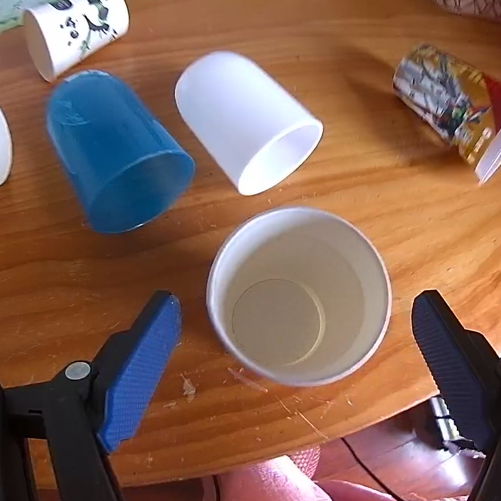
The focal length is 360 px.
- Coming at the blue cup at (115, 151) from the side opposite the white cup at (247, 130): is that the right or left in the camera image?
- Left.
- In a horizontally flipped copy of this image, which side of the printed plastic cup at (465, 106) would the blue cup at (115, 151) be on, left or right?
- Right.
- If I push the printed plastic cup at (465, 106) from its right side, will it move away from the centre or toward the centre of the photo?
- Toward the centre.
